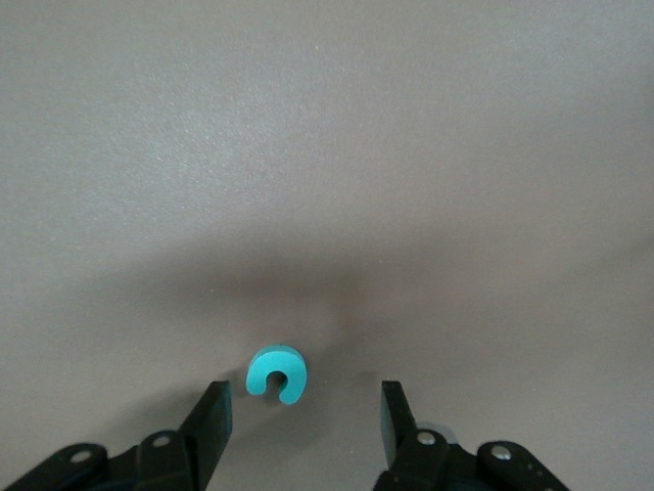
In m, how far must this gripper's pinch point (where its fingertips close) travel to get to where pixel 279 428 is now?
0.023

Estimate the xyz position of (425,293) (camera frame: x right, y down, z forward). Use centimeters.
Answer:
(4.4, 2.0, 18.1)

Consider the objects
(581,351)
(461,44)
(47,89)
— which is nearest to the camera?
(47,89)

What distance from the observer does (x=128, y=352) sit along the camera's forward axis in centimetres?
16.0

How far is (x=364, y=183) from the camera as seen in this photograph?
171 mm

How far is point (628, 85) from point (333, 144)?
0.149 m

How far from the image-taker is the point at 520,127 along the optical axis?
182 mm

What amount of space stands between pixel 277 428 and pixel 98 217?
11.5 cm

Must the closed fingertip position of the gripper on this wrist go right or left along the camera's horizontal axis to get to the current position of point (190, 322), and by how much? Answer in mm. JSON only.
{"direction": "left", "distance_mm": 47}

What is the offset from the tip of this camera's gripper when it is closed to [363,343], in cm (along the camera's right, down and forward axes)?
(2.5, -2.1, 1.3)

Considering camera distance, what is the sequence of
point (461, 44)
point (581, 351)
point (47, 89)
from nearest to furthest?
1. point (47, 89)
2. point (461, 44)
3. point (581, 351)

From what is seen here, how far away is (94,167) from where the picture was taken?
0.151m

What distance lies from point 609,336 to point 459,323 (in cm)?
8.5

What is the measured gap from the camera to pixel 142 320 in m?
0.160

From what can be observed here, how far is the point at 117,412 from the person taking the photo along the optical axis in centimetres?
16.1

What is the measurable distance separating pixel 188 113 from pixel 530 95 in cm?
15.2

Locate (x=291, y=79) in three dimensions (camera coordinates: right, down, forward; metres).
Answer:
(-0.016, -0.070, 0.162)

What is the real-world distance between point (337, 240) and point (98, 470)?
11.2cm

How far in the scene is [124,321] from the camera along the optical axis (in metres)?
0.158

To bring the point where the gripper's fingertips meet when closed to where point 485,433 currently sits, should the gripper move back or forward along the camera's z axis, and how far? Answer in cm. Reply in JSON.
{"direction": "forward", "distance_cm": 2.9}

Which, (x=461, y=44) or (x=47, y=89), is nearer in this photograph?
(x=47, y=89)

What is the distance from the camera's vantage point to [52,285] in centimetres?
15.2

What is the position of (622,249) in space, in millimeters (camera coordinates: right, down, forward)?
(148, 0, 198)

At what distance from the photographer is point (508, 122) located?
18.1 cm

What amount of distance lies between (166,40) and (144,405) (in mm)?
146

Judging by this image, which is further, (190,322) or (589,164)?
(589,164)
